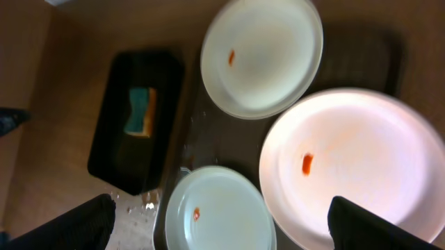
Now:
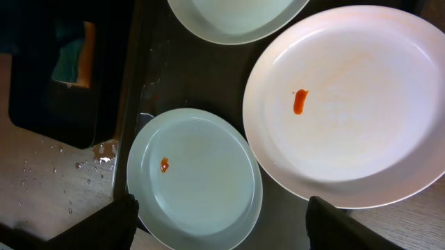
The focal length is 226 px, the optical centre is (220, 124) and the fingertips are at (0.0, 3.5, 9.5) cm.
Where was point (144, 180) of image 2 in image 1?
[179, 226]
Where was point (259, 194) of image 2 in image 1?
[274, 247]
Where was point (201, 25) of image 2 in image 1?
[228, 101]
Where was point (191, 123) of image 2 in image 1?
[219, 179]
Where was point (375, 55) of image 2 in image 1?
[367, 128]
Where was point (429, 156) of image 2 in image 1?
[424, 219]
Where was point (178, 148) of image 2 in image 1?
[208, 201]
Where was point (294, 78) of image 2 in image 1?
[302, 144]
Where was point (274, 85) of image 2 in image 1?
[285, 150]
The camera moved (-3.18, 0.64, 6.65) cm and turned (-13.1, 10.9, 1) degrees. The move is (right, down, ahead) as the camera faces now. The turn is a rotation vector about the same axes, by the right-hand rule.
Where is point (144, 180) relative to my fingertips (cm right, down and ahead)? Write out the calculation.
Same point in image 1: (179, 226)
Lens distortion: small
Corrected for the turn = (179, 226) rotated by (13.1, -10.9, -1) degrees = (139, 173)
Shift in y = 173 - 180 = -7 px, too small to triangulate
Depth ≈ 32.7 cm
Right of the camera = (x - centre x) × depth / focal length = (144 - 220) × 32.7 / 226 = -11.0 cm
Down from the camera = (y - centre y) × depth / focal length = (180 - 124) × 32.7 / 226 = 8.1 cm
Offset = (right, down, depth) - fingertips = (-11.0, 8.1, 32.7) - (0.0, 3.5, 9.5) = (-11.0, 4.6, 23.2) cm
If I closed now, would that point be between the fingertips? no
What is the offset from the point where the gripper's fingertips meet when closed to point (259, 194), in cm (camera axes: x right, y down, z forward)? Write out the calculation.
Same point in image 1: (274, 247)
Lens distortion: small
Corrected for the turn = (274, 247) rotated by (13.1, -10.9, -1) degrees = (229, 184)
Shift in x = 229 - 259 = -30 px
Pixels from centre = 229 - 220 = 9 px
Depth = (focal length × move right - pixels from centre × move ahead) / shift = (226 × (-3.18) - 9 × 6.65) / (-30) = (-718.68 - 59.85) / (-30) = -778.53 / (-30) = 26.0 cm
Right of the camera = (x - centre x) × depth / focal length = (259 - 220) × 26.0 / 226 = 4.5 cm
Down from the camera = (y - centre y) × depth / focal length = (194 - 124) × 26.0 / 226 = 8.1 cm
Offset = (right, down, depth) - fingertips = (4.5, 8.1, 26.0) - (0.0, 3.5, 9.5) = (4.5, 4.6, 16.5) cm
If I closed now, would that point be between the fingertips? no
